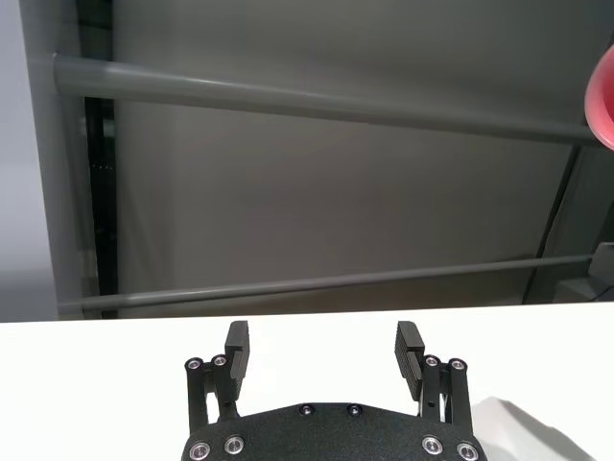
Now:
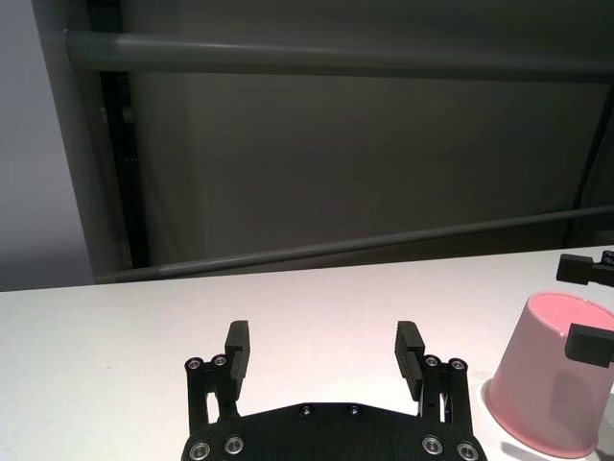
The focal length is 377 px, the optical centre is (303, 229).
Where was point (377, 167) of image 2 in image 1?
[354, 206]
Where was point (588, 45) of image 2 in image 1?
[552, 108]
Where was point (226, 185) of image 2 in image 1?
[204, 215]
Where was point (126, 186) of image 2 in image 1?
[99, 209]
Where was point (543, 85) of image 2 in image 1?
[512, 141]
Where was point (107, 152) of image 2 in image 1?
[84, 174]
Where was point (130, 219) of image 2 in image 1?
[101, 242]
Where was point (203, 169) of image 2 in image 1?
[182, 197]
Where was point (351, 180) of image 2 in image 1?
[328, 217]
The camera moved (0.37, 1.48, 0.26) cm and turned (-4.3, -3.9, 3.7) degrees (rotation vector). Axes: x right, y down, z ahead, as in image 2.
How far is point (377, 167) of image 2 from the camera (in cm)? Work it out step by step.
Match in image 1: (354, 206)
Lens distortion: small
Without the rotation = (354, 206) rotated by (4.3, 3.9, -3.7) degrees = (378, 173)
Parallax in y = 173 - 167 = 6 px, too small to triangulate
Depth by eye ≈ 93.4 cm
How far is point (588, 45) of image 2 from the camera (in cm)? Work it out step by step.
Match in image 1: (552, 108)
Lens distortion: small
Without the rotation = (552, 108) rotated by (4.3, 3.9, -3.7) degrees = (589, 51)
Parallax in y = 51 - 45 = 6 px, too small to triangulate
Depth by eye ≈ 102.4 cm
